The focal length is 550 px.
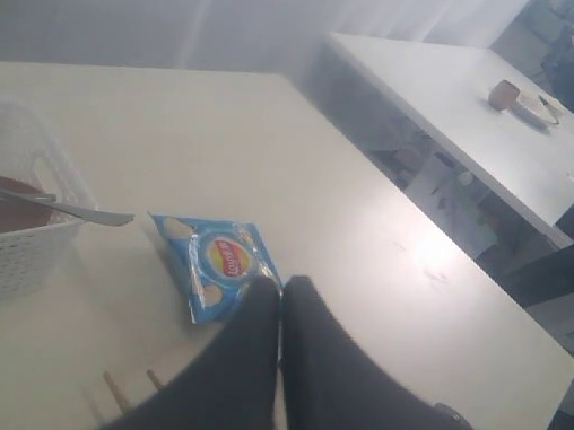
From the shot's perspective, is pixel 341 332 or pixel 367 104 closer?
pixel 341 332

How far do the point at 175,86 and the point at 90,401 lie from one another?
54.5 centimetres

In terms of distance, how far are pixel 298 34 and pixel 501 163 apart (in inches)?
23.56

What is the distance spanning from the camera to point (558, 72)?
2946 mm

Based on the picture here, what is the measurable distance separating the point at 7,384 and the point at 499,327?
62.9cm

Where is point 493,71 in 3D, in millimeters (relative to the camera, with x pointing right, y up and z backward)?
(837, 583, -2237)

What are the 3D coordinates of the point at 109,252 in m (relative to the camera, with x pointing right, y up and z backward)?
(-0.171, -0.036, -0.540)

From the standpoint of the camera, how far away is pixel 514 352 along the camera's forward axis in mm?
764

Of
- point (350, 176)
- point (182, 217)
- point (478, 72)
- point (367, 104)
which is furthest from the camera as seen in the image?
point (478, 72)

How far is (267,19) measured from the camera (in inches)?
50.22

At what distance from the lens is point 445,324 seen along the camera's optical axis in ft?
2.410

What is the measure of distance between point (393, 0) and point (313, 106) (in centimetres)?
73.2

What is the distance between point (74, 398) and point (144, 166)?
0.312 metres

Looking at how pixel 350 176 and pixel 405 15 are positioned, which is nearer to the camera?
pixel 350 176

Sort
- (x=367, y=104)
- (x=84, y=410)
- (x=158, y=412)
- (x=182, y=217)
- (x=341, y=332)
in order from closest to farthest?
(x=158, y=412) < (x=341, y=332) < (x=84, y=410) < (x=182, y=217) < (x=367, y=104)

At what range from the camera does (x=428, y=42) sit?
2.037 metres

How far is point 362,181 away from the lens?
92.7 centimetres

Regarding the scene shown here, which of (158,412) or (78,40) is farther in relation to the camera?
(78,40)

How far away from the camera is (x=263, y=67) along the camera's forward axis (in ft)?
4.622

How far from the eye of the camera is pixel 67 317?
0.467 metres

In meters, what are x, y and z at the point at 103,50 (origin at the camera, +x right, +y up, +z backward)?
(-0.338, 0.304, -1.011)

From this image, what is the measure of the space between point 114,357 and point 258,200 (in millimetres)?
317

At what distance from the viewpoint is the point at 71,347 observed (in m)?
0.451
